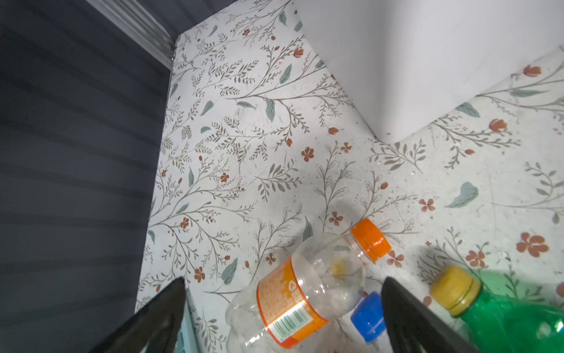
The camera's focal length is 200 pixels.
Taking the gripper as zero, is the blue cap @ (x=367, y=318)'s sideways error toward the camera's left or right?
right
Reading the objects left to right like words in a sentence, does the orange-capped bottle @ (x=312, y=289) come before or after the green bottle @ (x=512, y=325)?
before
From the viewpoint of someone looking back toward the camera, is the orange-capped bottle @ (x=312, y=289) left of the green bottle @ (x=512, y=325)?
no
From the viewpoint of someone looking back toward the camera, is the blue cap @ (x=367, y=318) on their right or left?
left
